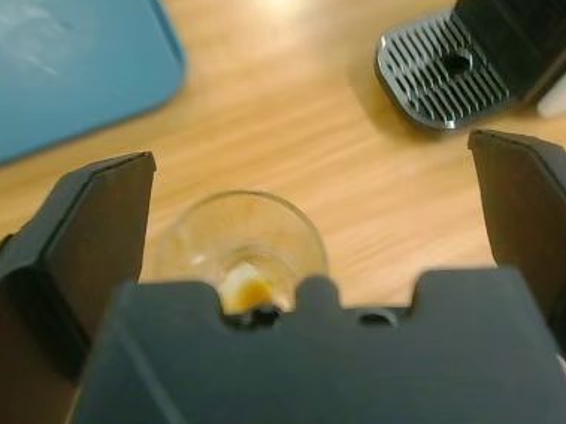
the spot at pixel <170, 193> range from camera (cm): 28.2
the spot at pixel <72, 353> or the spot at pixel <221, 182> nearer camera: spot at pixel <72, 353>
range to the teal tray at pixel <29, 18> (cm): 32.2
the spot at pixel <35, 99> camera distance (cm): 30.1
distance from camera to the spot at pixel <32, 206> (cm): 27.9
